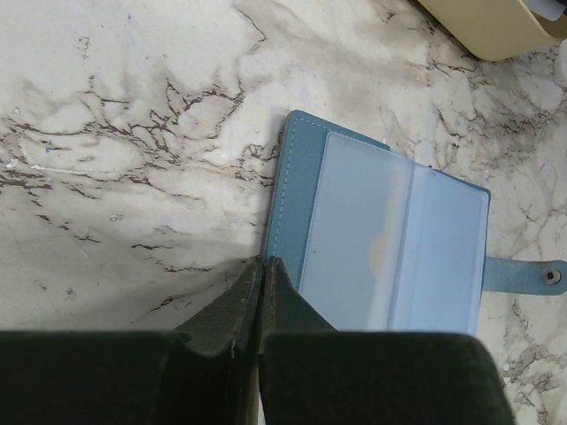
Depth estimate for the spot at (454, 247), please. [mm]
218 millimeters.
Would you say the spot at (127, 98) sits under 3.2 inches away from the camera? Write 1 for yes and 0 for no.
0
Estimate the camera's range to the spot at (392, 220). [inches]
I'd say 7 inches.
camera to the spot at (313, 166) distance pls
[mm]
162 millimeters or so.
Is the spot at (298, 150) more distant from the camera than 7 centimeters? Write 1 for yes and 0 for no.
1
